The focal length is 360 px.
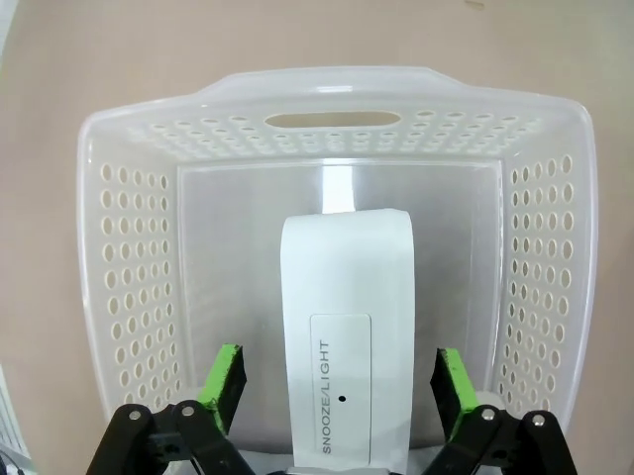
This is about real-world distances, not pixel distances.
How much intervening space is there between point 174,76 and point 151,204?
9.3 centimetres

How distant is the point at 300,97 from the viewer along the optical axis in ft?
0.362

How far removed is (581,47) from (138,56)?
0.958 ft

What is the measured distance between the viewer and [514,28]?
0.157 m

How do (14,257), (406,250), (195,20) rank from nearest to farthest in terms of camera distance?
(406,250) → (195,20) → (14,257)

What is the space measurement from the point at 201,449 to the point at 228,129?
12.0 cm

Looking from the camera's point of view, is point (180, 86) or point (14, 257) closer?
point (180, 86)

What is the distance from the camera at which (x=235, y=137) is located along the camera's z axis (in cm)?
15.5

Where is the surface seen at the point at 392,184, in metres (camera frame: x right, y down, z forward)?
(0.042, -0.033, 0.181)

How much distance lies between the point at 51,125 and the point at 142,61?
0.345 ft

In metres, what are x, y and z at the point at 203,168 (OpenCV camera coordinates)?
(-0.062, -0.046, 0.198)

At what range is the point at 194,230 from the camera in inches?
7.98

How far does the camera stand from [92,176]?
13.5 centimetres

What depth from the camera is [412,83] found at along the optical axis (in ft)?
0.327

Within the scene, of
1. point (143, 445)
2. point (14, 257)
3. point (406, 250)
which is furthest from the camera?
point (14, 257)

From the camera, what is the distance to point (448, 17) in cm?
16.6

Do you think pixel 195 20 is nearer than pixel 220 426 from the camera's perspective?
No

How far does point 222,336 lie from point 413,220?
0.414 feet

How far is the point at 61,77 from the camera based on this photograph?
0.229m

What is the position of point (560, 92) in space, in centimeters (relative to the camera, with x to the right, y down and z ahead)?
(14.0, -8.8, 15.5)

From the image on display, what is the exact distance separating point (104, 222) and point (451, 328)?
178mm

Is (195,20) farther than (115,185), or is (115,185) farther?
(195,20)

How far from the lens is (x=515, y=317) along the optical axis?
162 millimetres
